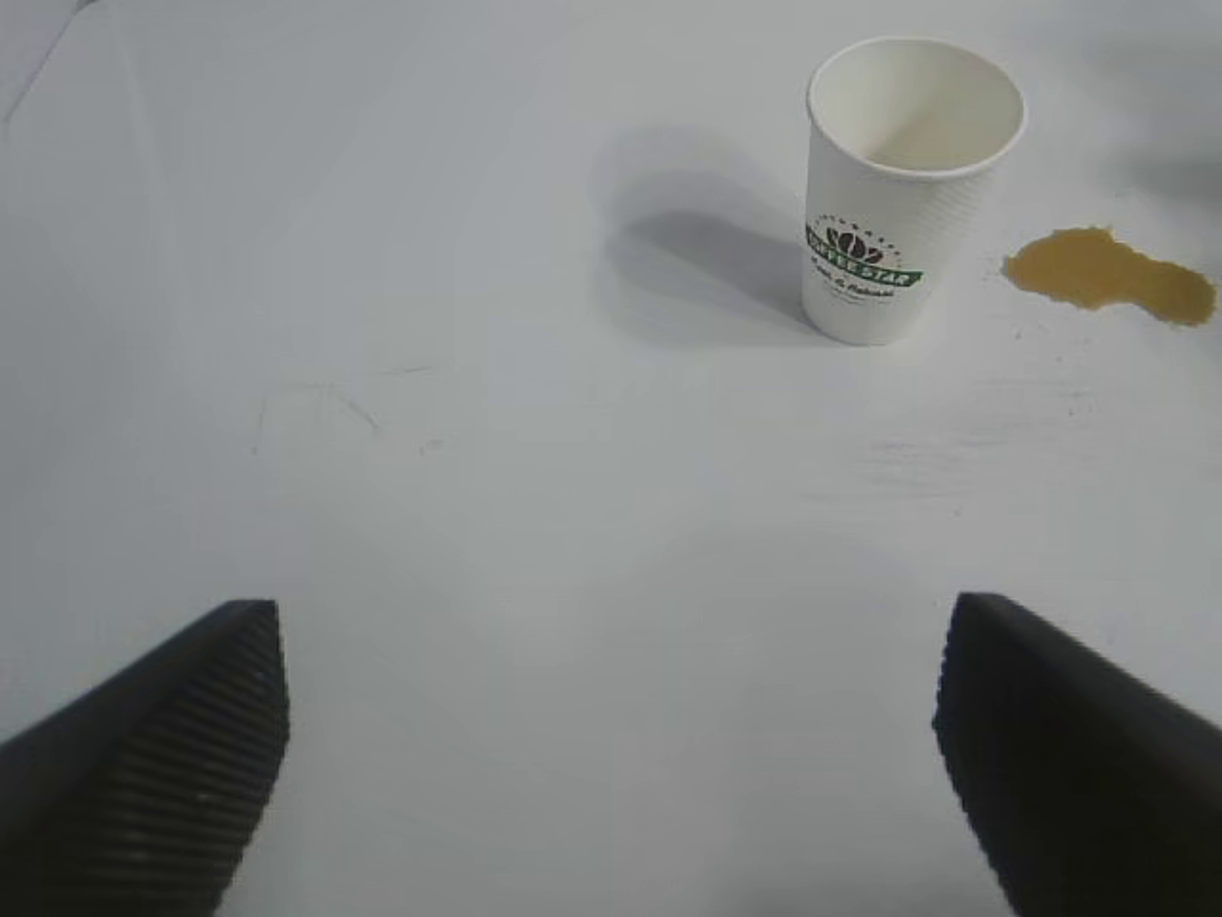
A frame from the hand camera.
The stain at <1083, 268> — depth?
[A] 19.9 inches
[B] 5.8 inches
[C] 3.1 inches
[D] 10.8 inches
[A] 19.9 inches
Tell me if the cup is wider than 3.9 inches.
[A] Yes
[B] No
[B] No
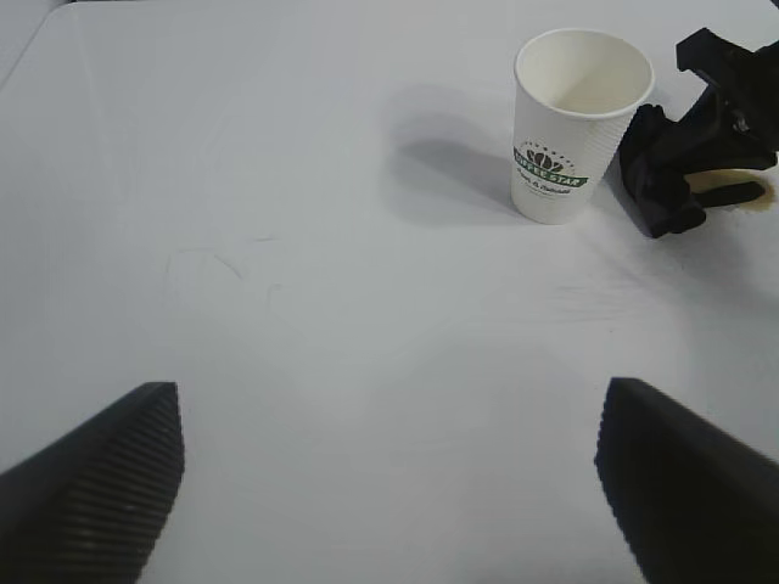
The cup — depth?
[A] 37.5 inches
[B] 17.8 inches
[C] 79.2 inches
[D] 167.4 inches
[B] 17.8 inches
